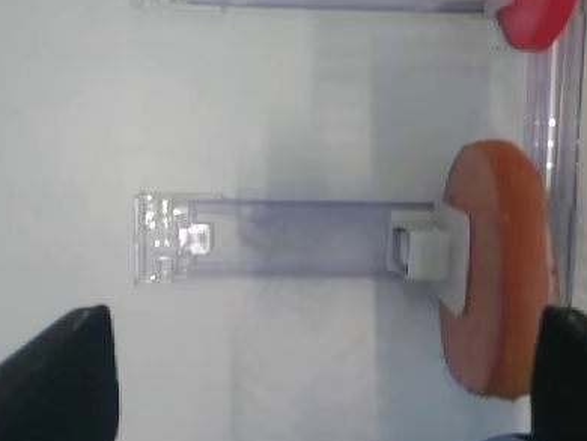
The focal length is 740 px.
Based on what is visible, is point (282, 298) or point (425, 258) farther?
point (282, 298)

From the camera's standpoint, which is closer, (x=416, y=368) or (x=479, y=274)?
(x=479, y=274)

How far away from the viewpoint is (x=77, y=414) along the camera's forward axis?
0.105 metres

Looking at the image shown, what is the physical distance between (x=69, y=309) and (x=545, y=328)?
246 millimetres

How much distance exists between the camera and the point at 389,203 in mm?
315

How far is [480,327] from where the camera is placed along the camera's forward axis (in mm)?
246

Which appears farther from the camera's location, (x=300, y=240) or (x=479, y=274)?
(x=300, y=240)

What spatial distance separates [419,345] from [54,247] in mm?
161

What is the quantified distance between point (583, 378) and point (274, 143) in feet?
0.730

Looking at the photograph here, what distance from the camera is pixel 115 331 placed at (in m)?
0.321

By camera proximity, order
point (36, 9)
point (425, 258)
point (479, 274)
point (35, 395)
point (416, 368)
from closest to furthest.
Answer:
1. point (35, 395)
2. point (479, 274)
3. point (425, 258)
4. point (36, 9)
5. point (416, 368)

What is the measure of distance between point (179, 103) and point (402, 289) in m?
0.124

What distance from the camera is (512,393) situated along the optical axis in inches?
9.32

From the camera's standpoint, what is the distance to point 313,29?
11.95 inches

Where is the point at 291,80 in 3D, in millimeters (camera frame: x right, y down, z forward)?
(-1, -59, 307)

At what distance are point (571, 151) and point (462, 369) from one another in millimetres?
111

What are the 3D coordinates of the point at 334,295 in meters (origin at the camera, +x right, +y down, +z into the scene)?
(0.018, 0.032, 0.321)

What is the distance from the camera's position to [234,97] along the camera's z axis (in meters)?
0.307

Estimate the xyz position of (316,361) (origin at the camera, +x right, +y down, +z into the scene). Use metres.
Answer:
(0.010, 0.061, 0.325)

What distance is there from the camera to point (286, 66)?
1.003 feet

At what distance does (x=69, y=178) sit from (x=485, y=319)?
177 mm

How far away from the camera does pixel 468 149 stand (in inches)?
10.39

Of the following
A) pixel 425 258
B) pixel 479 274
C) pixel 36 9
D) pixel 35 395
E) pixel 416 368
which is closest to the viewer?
pixel 35 395
